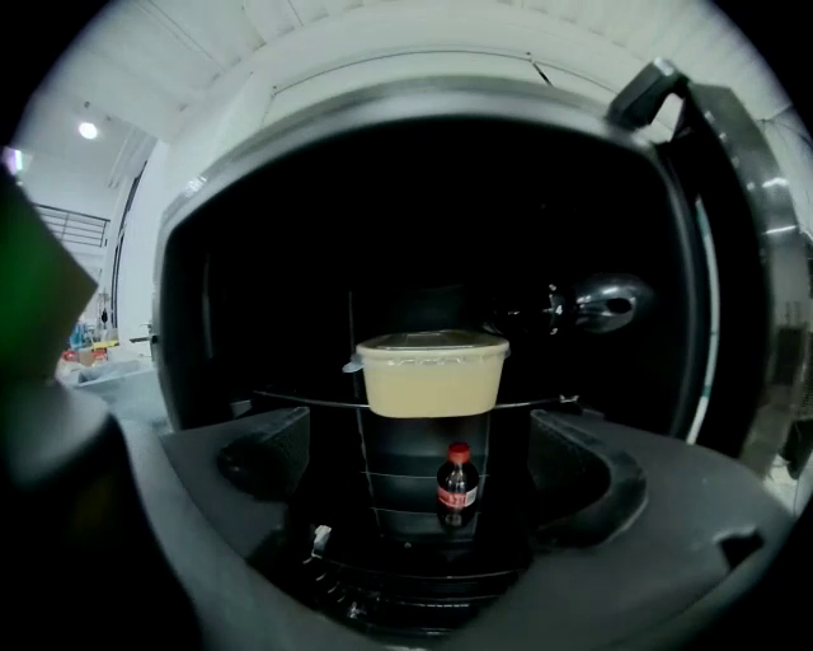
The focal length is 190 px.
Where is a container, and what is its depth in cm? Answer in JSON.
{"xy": [438, 374], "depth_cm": 11.3}
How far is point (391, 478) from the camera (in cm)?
36.3
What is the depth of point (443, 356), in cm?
11.1
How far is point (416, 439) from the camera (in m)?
0.358
